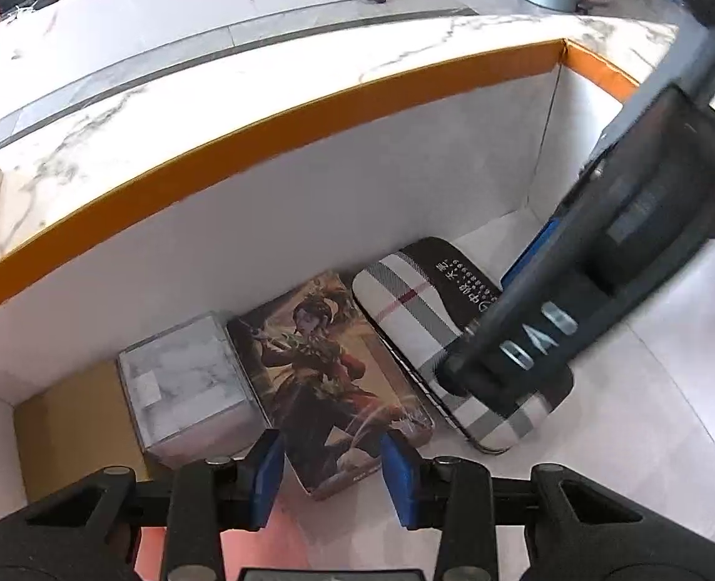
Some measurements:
Say which is nearer to the lens: the spot at pixel x=66, y=34 or the spot at pixel x=682, y=514.
spot at pixel x=682, y=514

Along the optical axis, what's the offset from the spot at pixel x=107, y=565 to the spot at pixel x=344, y=469, in cm?
11.5

Estimate the camera's range to the spot at pixel x=230, y=364. [cm]
17.5

does the spot at pixel x=238, y=59 sit closer to the lens than the spot at pixel x=314, y=537 does
(Y/N)
N

